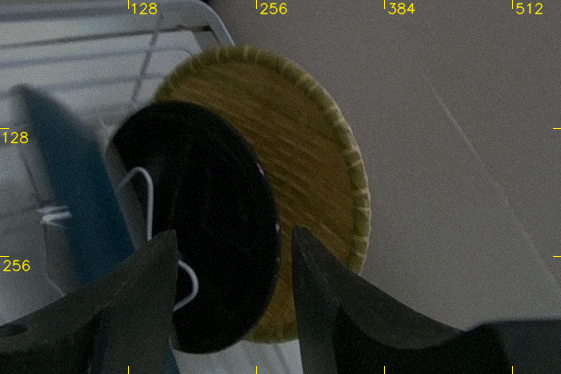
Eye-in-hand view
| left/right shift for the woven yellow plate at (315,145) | right 3.8 cm |
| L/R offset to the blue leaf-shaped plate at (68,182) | left 7.9 cm |
